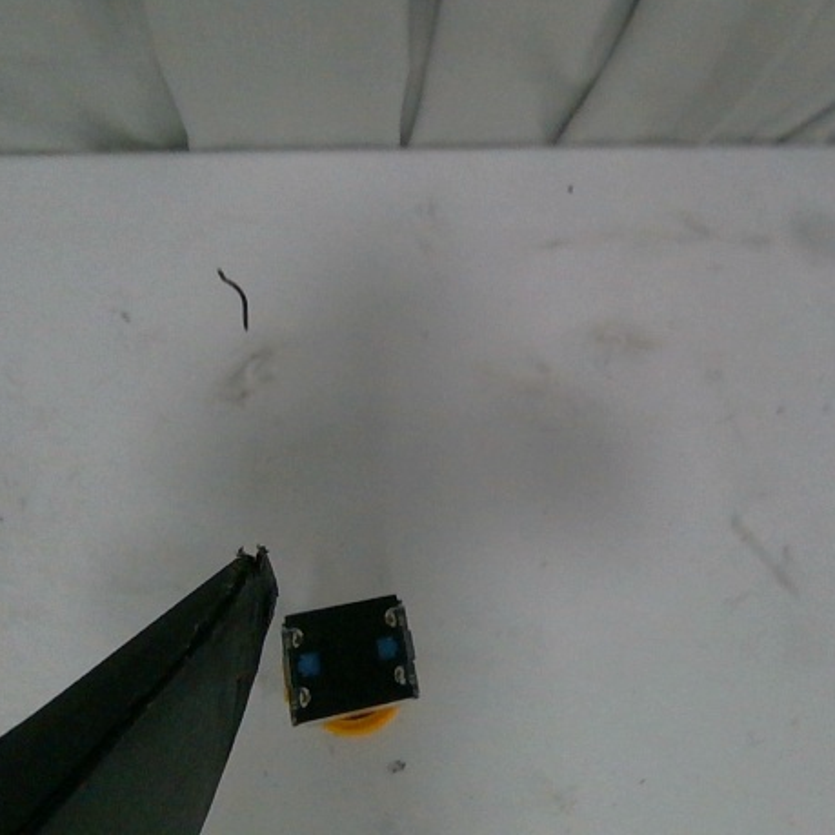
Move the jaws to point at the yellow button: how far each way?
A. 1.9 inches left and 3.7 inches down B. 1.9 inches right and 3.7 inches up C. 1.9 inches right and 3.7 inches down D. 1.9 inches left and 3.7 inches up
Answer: A.
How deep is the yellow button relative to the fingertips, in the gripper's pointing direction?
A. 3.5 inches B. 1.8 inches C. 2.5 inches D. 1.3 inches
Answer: C.
